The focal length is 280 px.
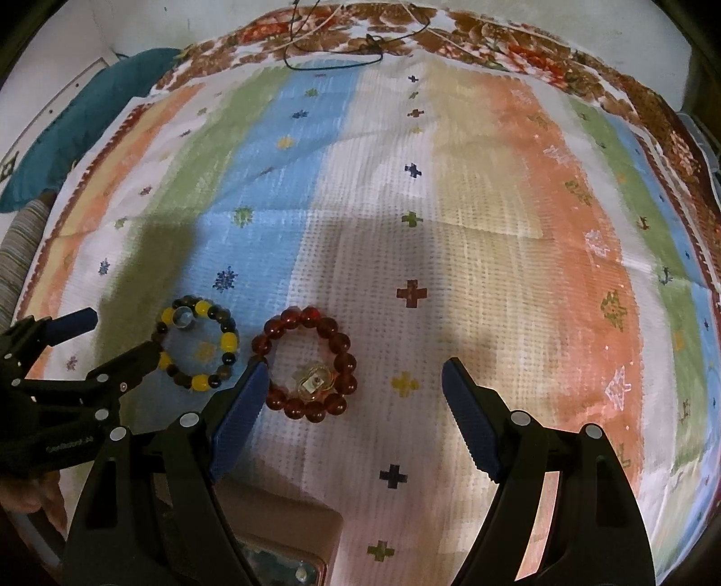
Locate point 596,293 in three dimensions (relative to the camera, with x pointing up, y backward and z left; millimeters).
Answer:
(1, -169, -198)

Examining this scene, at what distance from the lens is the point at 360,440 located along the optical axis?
0.144 m

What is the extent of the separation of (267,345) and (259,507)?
10.7 centimetres

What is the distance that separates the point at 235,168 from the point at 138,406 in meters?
0.243

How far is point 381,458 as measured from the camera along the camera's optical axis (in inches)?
5.46

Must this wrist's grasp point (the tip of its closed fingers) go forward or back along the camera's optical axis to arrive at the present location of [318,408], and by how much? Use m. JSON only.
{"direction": "forward", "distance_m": 0.022}

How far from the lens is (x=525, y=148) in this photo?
24.2 centimetres

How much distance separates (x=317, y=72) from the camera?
1.109 feet

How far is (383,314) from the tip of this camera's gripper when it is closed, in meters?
0.053

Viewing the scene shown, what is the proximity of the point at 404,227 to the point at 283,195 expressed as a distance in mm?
108

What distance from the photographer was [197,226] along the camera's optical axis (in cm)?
22.0

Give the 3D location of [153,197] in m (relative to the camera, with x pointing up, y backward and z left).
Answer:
(0.115, -0.247, 0.244)

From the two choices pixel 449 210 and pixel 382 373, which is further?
pixel 449 210

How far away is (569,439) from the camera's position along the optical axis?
2.52 inches

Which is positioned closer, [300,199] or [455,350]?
[455,350]

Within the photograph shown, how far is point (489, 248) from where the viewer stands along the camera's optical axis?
18.7 cm

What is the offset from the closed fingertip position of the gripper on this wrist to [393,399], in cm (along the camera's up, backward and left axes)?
(-2.4, -2.3, -1.9)

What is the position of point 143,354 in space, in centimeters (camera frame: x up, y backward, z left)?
(-3.2, -11.4, 11.7)

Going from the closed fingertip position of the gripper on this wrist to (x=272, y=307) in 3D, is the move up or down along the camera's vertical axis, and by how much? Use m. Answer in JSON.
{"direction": "up", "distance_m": 0.028}

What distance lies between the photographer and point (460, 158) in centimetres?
22.9

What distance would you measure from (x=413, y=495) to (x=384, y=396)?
0.210 feet

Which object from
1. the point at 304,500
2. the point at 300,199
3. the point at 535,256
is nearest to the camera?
the point at 304,500

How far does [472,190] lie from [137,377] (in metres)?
0.270

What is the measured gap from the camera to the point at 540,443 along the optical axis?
60 mm

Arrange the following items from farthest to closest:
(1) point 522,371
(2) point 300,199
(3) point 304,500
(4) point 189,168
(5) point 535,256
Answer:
(4) point 189,168
(2) point 300,199
(5) point 535,256
(1) point 522,371
(3) point 304,500

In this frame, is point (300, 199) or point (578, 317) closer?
point (578, 317)
